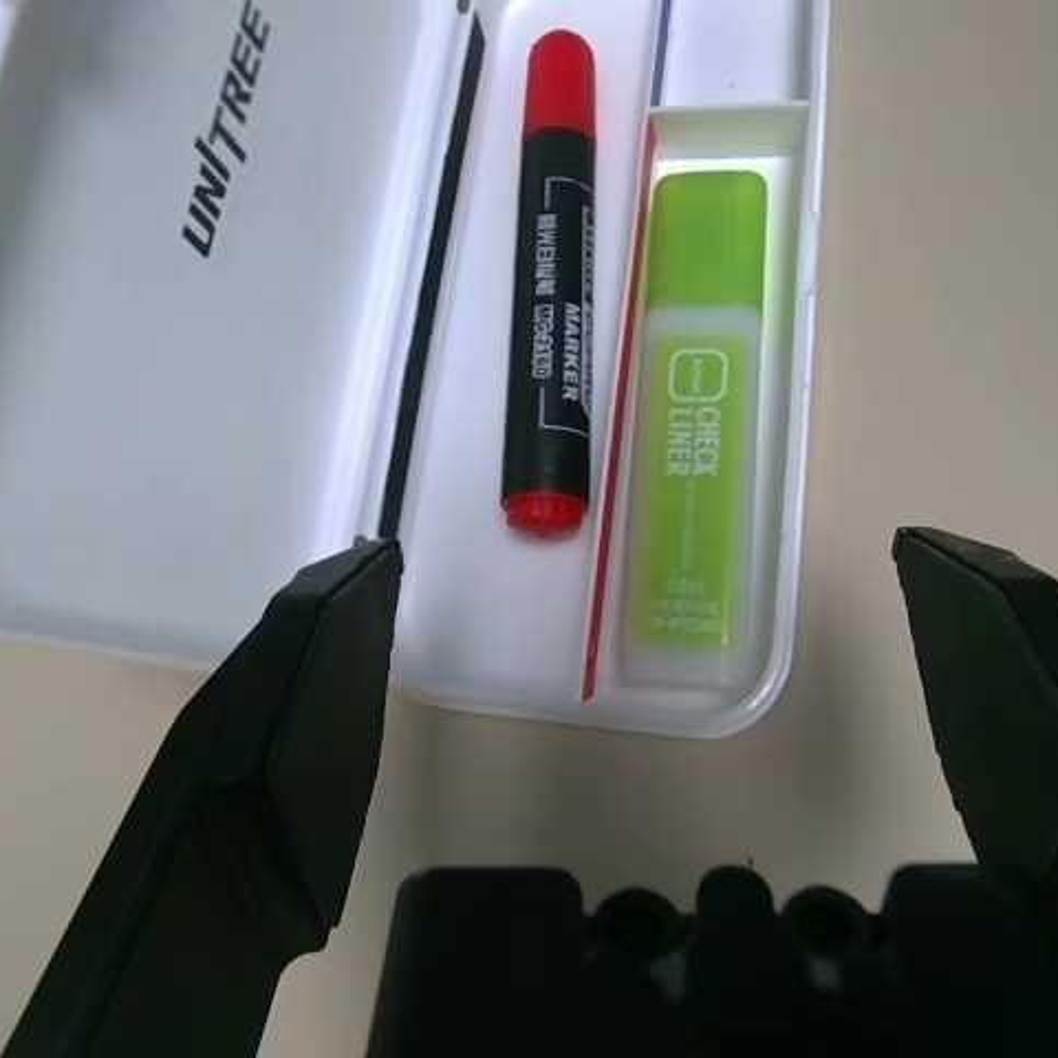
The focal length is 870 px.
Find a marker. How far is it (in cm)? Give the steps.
Position in the image: (552, 303)
Opposite edges: (514, 282), (591, 284)
Apparent size = √((591 - 514)² + (284 - 282)²) = 77 px
Real size ≈ 1.7 cm
Depth = focal length · real size / apparent size = 870 · 1.7 / 77 = 19.2 cm
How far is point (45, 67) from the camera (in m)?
0.13
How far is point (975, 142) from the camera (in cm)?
19.6
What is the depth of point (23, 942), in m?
0.18
